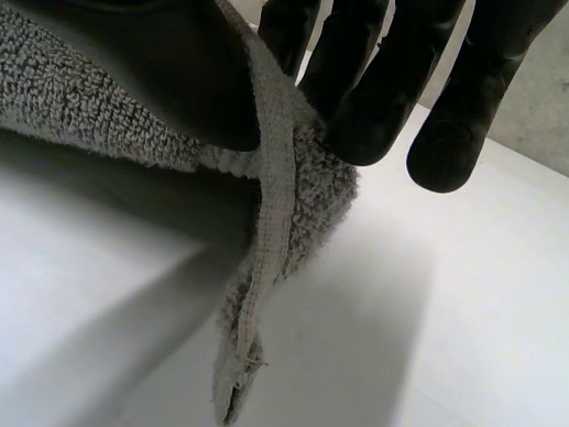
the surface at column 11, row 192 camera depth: 15.5 centimeters.
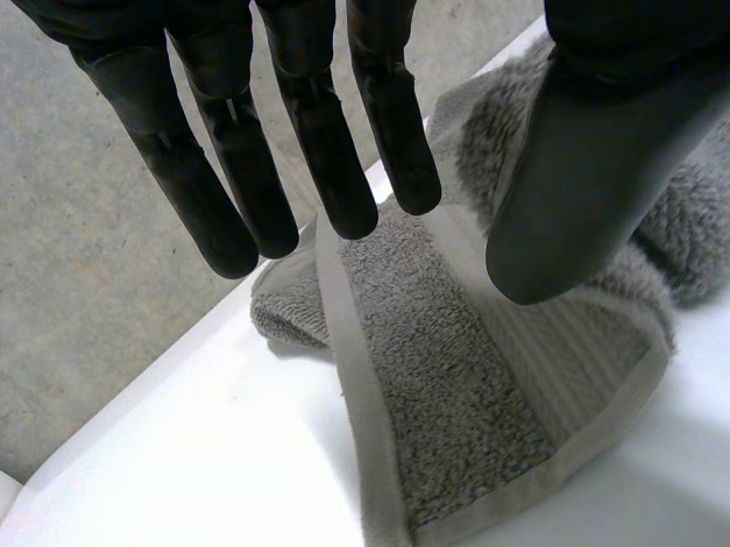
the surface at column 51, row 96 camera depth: 58.5 centimeters.
